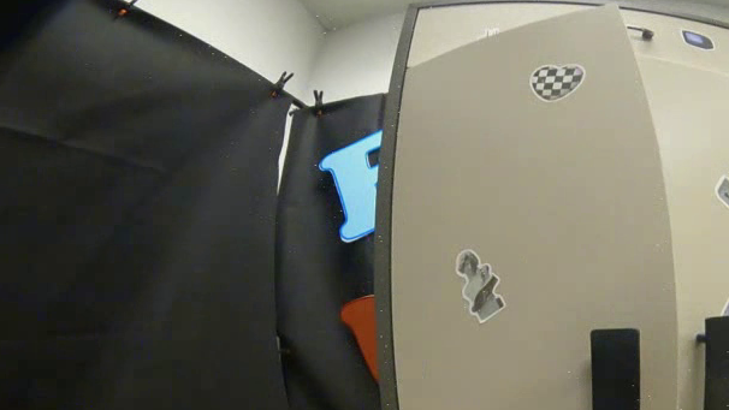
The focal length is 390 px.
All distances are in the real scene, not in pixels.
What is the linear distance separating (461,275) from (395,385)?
0.130m

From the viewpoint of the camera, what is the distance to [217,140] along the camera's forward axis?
87.3cm

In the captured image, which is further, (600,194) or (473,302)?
(473,302)

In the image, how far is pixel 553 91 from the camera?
0.974 ft

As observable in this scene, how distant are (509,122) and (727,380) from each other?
0.296 metres

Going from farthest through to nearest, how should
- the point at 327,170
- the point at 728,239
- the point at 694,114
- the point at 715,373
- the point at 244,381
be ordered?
the point at 327,170 > the point at 244,381 > the point at 694,114 > the point at 728,239 > the point at 715,373

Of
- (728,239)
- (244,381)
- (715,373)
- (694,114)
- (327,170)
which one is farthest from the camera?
(327,170)

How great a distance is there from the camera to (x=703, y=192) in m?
0.241

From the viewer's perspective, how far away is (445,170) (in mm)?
347

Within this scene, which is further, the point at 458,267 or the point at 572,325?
the point at 458,267

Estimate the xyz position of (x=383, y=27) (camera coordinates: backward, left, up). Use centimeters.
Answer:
(-160.3, 1.6, 91.3)

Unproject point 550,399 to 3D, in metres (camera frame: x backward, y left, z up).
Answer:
(-0.224, -0.128, -0.160)

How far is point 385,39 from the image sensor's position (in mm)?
1562

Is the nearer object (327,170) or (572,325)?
(572,325)

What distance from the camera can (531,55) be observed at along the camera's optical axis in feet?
1.067

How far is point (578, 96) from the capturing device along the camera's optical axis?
0.918 ft

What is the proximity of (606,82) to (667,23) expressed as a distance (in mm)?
248

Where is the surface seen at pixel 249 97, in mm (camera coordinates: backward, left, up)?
(-959, 326, 325)

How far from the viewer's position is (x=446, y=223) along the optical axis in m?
0.329

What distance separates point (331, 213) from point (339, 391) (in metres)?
0.522

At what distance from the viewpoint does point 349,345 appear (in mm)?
931

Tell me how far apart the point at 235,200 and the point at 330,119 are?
405 mm

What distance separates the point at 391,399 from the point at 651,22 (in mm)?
582
